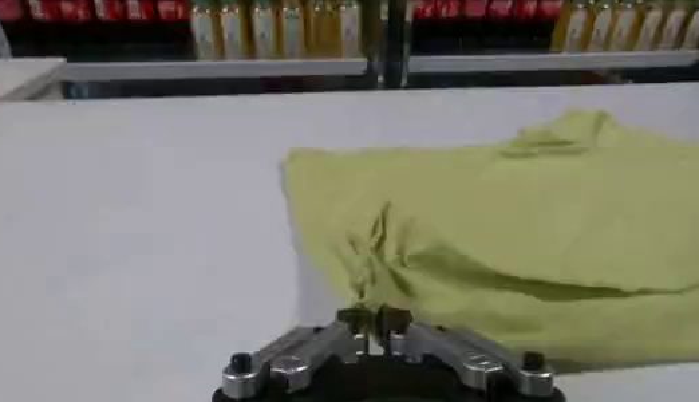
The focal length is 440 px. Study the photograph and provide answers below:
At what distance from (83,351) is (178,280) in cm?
7.0

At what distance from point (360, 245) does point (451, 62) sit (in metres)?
0.992

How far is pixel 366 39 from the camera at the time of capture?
3.752ft

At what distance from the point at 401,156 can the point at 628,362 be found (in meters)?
0.272

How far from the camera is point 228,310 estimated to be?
0.276 meters

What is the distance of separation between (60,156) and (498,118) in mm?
527

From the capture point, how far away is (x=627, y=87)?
735 millimetres

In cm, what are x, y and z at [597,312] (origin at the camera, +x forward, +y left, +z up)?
(27.0, -15.2, -6.9)

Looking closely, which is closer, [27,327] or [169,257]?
[27,327]

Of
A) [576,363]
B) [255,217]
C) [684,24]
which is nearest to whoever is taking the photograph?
[576,363]

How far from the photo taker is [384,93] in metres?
0.676

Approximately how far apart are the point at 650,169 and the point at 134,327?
1.618 ft

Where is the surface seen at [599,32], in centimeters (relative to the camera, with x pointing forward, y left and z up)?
(123.5, -69.7, 46.9)

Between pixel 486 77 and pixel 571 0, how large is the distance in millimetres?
316

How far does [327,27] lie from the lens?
113.3 cm

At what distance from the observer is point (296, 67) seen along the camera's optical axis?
1135 millimetres

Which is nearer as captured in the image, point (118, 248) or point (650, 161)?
point (118, 248)

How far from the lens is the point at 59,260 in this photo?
315 millimetres

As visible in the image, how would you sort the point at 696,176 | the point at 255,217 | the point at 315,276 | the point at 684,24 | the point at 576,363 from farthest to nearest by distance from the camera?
the point at 684,24 → the point at 696,176 → the point at 255,217 → the point at 315,276 → the point at 576,363

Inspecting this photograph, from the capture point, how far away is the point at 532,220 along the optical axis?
0.373 metres

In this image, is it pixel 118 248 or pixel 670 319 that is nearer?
pixel 670 319

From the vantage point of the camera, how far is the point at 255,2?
108.4cm

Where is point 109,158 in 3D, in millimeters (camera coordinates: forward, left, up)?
(463, 254, 44)
